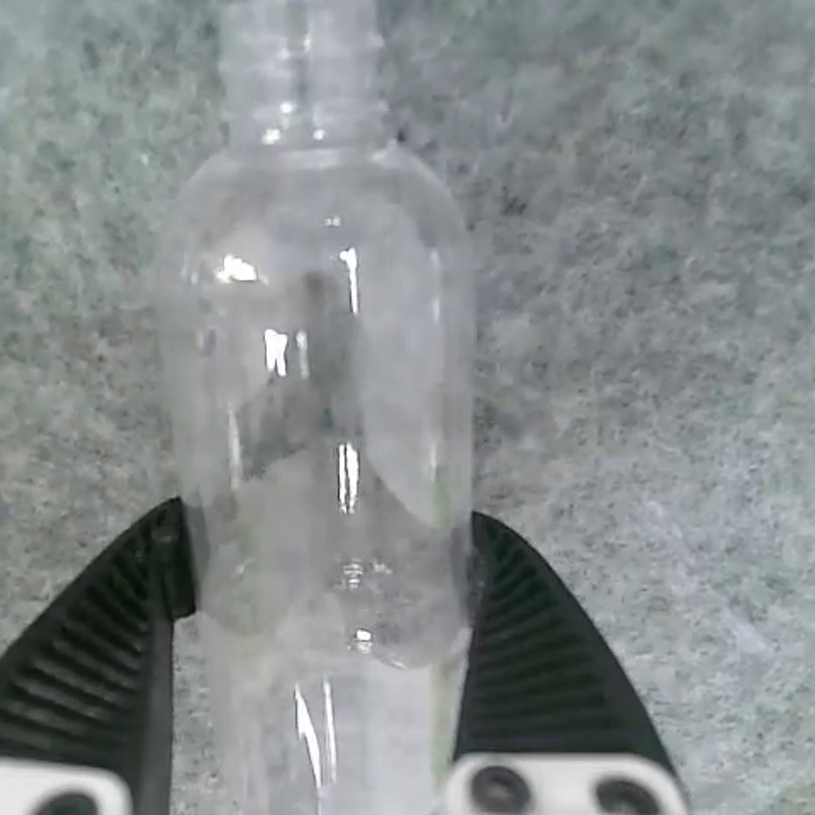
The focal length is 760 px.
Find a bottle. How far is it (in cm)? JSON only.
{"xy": [318, 335], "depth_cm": 11.5}
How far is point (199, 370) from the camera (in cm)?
12.1
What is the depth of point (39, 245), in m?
0.119
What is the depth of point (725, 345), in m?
0.131
